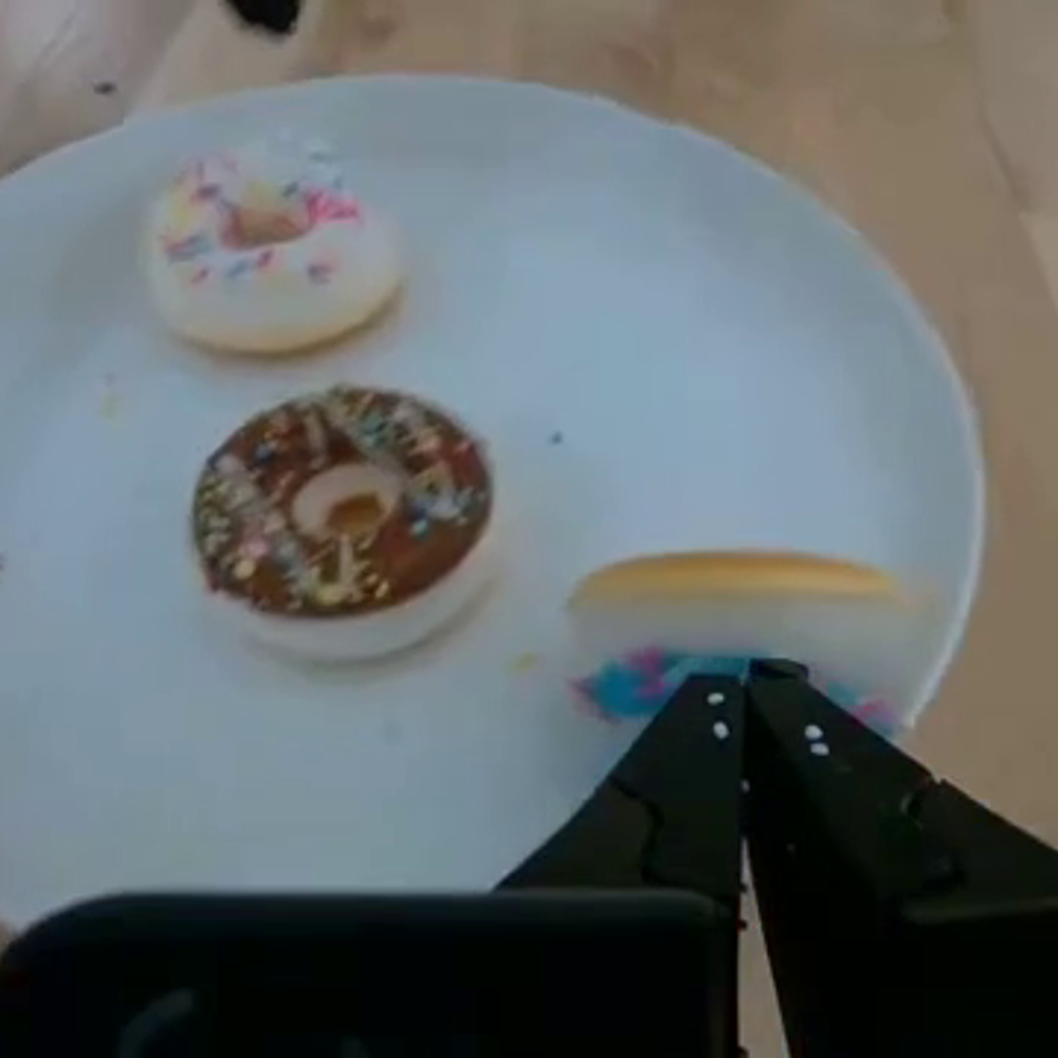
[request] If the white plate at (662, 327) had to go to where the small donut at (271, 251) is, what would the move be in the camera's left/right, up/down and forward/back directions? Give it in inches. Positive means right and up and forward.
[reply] [-2.9, +0.3, -1.1]
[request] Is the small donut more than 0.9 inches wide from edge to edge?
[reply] Yep
